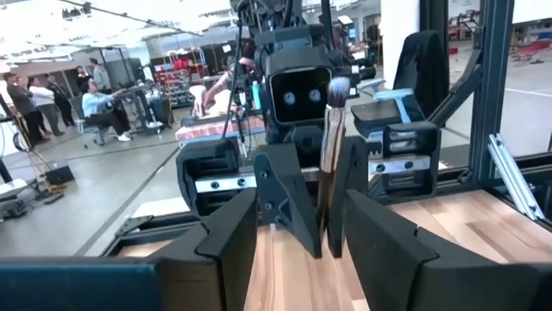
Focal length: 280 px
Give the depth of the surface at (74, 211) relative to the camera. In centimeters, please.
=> 288.0 centimeters
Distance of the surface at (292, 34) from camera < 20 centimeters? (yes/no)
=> no
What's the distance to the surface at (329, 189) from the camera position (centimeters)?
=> 15.0 centimeters
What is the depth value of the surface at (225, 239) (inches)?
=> 2.6 inches
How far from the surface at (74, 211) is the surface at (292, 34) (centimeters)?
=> 345.5 centimeters
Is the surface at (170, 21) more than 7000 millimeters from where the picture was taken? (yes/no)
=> no
